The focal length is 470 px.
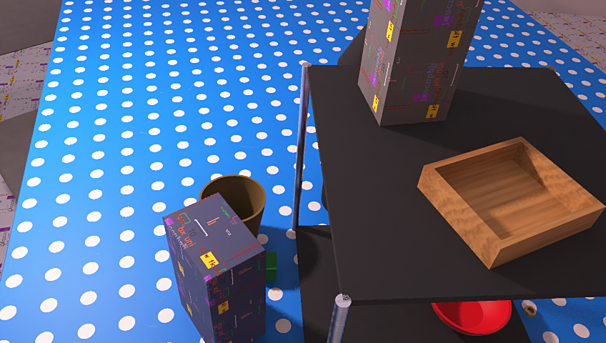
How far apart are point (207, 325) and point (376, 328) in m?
0.202

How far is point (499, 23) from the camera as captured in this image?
1201 millimetres

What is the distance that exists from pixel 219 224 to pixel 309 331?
7.35 inches

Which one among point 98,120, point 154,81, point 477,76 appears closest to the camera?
point 477,76

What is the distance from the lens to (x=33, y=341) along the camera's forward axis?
0.536 metres

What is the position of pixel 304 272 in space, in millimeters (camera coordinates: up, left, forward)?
(-131, -1, 616)

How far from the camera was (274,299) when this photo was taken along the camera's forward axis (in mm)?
593

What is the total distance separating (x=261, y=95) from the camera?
912mm

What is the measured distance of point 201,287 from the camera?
17.38 inches

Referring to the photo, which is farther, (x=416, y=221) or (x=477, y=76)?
(x=477, y=76)

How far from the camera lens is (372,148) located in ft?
1.319

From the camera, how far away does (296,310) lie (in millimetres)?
583

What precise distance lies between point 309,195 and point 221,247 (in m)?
0.295

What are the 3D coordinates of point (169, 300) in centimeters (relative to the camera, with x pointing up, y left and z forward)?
(-15.8, 16.4, 58.3)

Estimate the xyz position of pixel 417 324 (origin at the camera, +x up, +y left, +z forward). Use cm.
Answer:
(-18.4, -13.8, 57.2)

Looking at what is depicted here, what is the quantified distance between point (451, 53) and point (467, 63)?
2.352 feet

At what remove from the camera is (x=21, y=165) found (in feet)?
4.386

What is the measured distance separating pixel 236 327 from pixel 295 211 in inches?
7.45

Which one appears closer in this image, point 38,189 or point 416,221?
point 416,221

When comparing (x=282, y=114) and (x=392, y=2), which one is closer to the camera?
(x=392, y=2)

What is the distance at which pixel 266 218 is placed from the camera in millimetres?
688

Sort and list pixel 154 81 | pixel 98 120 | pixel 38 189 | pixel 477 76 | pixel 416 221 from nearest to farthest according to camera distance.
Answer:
1. pixel 416 221
2. pixel 477 76
3. pixel 38 189
4. pixel 98 120
5. pixel 154 81

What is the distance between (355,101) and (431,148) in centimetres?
8.8
